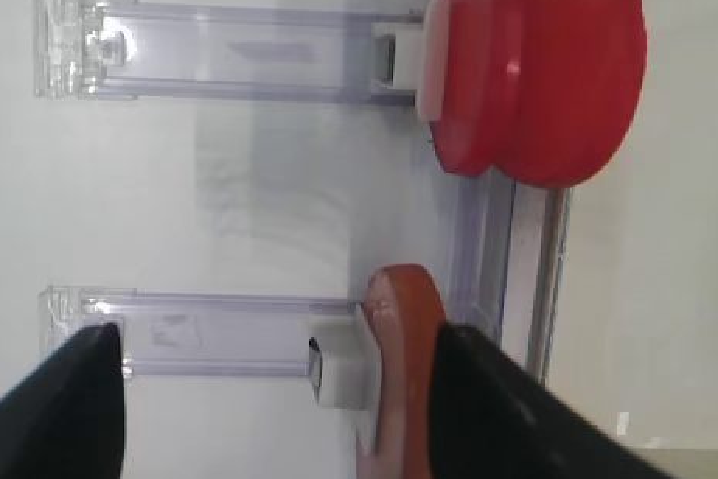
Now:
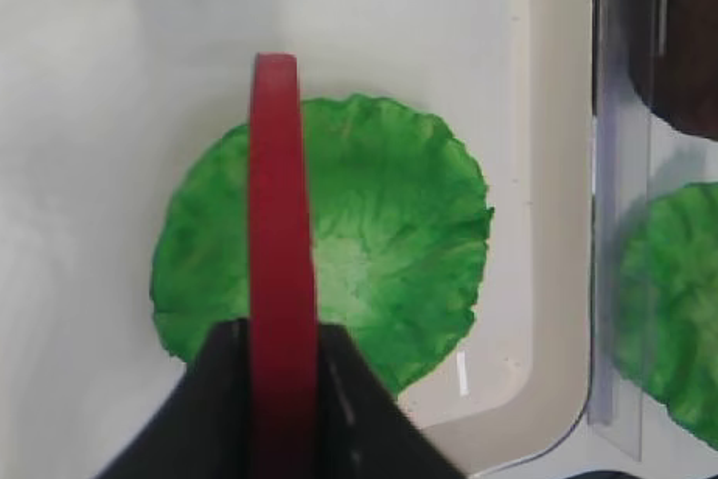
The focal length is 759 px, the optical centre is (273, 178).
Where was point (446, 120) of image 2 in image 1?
out of view
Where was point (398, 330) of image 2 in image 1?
out of view
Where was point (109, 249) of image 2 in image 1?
out of view
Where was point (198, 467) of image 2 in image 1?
on the gripper
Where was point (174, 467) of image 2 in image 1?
on the gripper
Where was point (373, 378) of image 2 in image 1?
on the gripper
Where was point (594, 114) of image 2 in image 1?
out of view
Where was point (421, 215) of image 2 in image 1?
out of view
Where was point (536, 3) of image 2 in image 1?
out of view
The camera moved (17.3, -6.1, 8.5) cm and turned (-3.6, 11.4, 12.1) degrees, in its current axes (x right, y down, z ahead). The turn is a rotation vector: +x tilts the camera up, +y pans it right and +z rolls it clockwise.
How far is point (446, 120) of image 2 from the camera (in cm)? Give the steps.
In image 1: out of view, so can't triangulate
Depth: about 28.1 cm
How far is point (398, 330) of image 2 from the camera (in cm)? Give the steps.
In image 1: out of view, so can't triangulate
Depth: about 27.1 cm
